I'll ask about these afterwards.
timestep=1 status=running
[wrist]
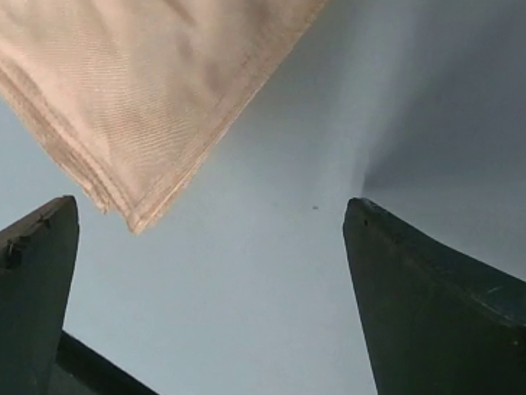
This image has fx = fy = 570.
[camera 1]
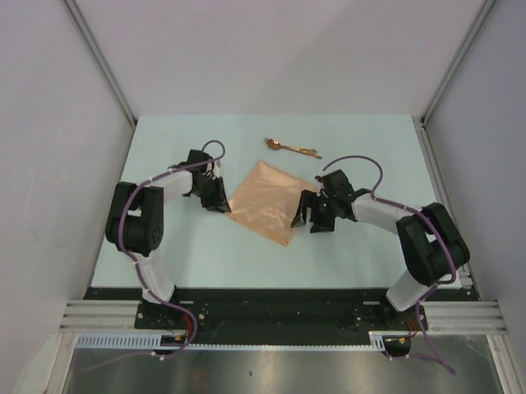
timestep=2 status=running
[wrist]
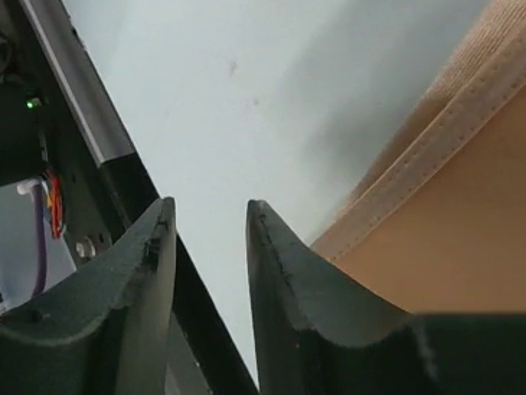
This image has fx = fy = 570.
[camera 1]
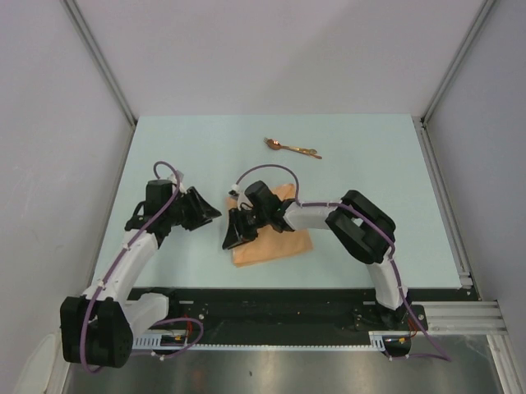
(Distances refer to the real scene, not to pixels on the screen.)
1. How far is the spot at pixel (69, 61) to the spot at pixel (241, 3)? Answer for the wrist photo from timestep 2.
roughly 18.5 centimetres
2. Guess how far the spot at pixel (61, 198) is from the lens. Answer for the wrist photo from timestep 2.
I'd estimate 35.2 centimetres.
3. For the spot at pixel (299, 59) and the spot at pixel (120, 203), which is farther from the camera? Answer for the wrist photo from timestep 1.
I think the spot at pixel (120, 203).
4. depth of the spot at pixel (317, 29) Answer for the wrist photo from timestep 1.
I'd estimate 13.5 centimetres.
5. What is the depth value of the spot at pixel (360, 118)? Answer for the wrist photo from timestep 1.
Estimated at 14.5 centimetres.
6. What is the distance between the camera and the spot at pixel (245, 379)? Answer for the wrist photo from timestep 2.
Roughly 27.1 centimetres.
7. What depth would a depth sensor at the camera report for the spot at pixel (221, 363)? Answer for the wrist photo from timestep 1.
It's 25.0 centimetres away.
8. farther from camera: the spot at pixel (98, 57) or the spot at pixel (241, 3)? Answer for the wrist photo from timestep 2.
My answer is the spot at pixel (98, 57).
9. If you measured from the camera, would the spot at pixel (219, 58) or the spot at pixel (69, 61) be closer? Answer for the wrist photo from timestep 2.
The spot at pixel (219, 58) is nearer the lens.
